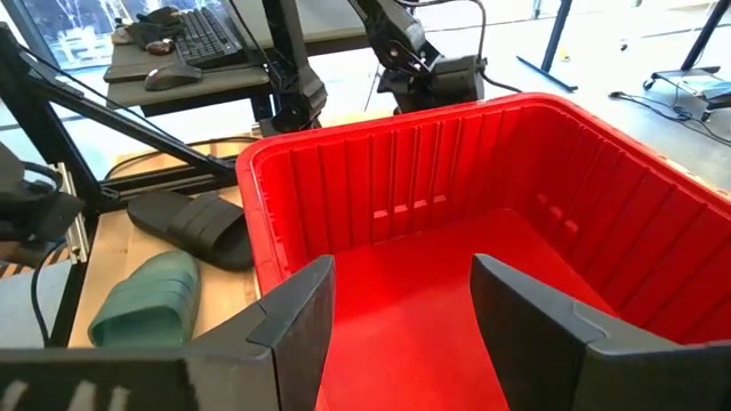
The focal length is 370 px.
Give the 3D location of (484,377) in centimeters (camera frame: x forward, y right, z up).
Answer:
(42.2, 12.7, -19.2)

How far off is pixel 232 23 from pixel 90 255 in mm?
784

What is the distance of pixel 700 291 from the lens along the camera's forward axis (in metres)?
0.39

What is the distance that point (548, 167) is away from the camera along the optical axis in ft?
1.79

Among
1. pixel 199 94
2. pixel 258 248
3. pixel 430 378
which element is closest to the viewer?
pixel 258 248

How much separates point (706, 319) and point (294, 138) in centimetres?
47.8

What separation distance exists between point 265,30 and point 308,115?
17.61 inches

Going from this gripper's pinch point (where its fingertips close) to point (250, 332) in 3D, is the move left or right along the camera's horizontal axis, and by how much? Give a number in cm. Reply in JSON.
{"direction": "left", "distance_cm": 3.1}

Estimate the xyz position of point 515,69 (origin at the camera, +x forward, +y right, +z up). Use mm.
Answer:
(3364, 1287, 1240)

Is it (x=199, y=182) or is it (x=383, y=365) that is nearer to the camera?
(x=383, y=365)

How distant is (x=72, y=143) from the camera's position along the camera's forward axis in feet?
1.80

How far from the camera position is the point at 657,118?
273.2cm

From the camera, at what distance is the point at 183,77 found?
33.05 inches

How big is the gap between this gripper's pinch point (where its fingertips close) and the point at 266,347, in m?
0.06

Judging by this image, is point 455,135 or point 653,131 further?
point 653,131

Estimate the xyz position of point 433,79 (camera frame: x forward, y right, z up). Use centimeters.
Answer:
(54.2, 8.8, 18.4)

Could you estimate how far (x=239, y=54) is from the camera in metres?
0.93

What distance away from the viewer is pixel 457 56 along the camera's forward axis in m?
0.53

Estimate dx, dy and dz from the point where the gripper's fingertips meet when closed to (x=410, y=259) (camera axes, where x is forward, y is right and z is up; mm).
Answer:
(438, 45, -58)

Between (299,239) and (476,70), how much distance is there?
1.118 ft

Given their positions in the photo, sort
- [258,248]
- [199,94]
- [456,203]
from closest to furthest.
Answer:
[258,248] < [456,203] < [199,94]

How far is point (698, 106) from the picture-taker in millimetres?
2741

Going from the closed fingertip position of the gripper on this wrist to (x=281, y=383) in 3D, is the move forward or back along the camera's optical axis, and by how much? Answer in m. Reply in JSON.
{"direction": "back", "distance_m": 0.046}

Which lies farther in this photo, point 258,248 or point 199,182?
point 199,182

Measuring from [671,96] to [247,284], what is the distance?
3.69 m

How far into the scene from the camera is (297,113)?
2.087 feet

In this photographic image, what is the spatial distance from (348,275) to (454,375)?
0.19 meters
